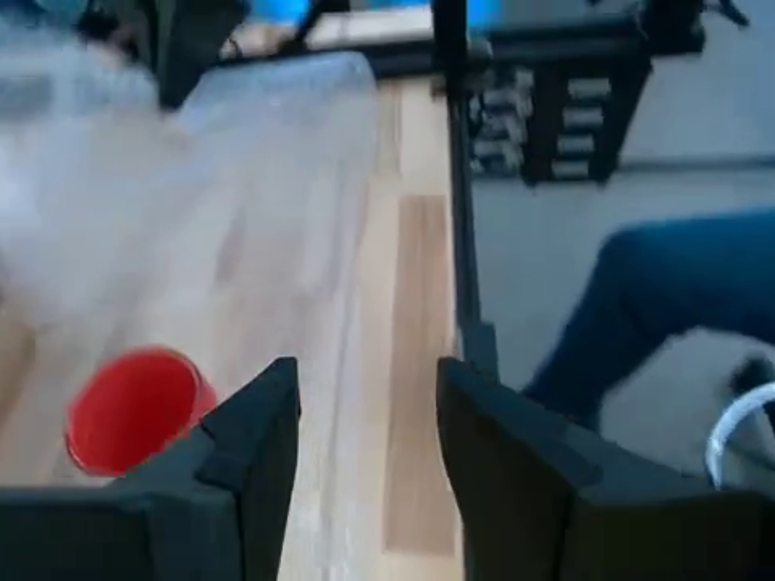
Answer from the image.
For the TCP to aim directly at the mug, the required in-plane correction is 143 millimeters to the left and 143 millimeters down.
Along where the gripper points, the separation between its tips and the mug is 217 millimeters.
